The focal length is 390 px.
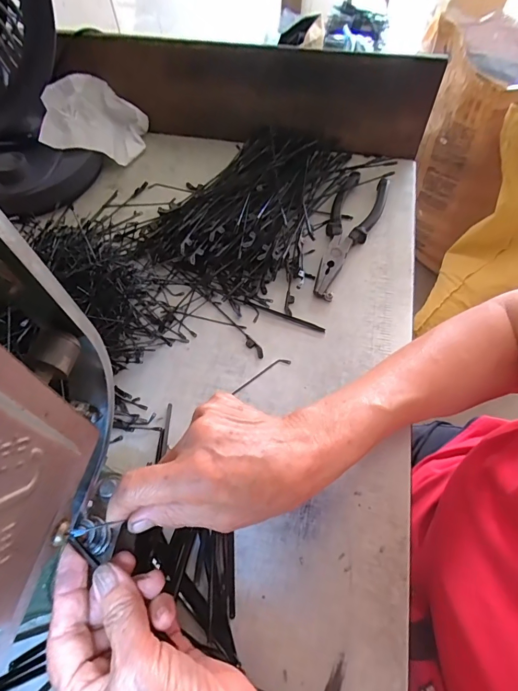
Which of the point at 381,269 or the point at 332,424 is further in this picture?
the point at 381,269

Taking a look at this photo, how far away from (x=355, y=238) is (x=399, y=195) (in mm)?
108

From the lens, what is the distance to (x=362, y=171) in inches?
18.69

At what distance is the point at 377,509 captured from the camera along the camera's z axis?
30.1cm

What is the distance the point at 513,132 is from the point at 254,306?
78.3 centimetres

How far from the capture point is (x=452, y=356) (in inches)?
11.14

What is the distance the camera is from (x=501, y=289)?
40.70 inches

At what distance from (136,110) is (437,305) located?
0.96 m

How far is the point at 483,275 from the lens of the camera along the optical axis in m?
1.06

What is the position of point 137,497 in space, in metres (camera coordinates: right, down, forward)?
(-0.067, 0.084, 0.217)

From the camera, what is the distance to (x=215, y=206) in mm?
438

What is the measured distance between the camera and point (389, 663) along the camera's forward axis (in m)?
0.25

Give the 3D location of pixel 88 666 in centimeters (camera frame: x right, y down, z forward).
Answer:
(-8.6, 16.2, 19.8)

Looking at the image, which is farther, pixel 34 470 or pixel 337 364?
pixel 337 364

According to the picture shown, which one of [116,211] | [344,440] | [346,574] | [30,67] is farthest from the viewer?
[116,211]

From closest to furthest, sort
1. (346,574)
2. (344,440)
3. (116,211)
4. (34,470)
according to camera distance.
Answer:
1. (34,470)
2. (344,440)
3. (346,574)
4. (116,211)

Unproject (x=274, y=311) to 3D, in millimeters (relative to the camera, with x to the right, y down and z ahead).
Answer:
(16, -34, 391)

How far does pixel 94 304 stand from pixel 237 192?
214mm

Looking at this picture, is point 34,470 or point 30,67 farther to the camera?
point 30,67

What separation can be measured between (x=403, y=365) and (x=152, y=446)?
0.21 metres

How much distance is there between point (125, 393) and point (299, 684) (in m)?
0.25

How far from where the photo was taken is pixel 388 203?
0.47 m

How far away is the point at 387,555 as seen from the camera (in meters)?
0.29
